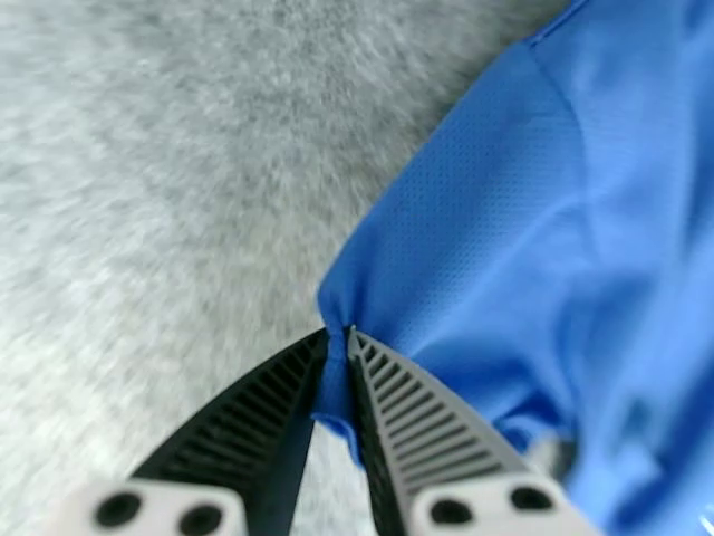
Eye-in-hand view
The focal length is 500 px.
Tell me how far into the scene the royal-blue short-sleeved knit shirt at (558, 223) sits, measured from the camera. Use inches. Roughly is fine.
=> 5 inches
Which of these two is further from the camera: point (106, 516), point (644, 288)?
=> point (644, 288)
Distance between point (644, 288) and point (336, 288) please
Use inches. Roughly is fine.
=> 3 inches
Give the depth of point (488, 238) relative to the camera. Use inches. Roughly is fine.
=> 5 inches
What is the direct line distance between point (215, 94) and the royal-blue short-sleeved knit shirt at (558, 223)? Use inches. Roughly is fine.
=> 4 inches
